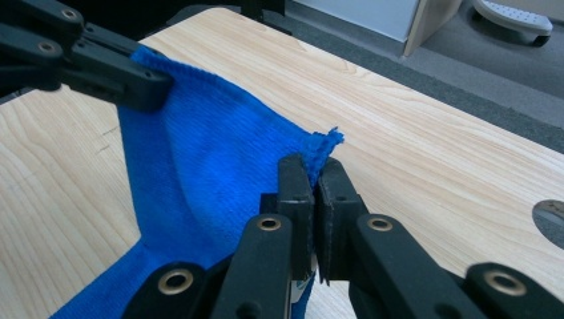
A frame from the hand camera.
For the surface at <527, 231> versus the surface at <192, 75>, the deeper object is the surface at <527, 231>.
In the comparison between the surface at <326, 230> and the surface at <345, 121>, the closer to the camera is the surface at <326, 230>.
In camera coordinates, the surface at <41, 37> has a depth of 11.2cm.
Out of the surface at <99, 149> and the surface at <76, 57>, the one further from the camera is the surface at <99, 149>.
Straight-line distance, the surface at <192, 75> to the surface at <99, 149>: 23.7cm.
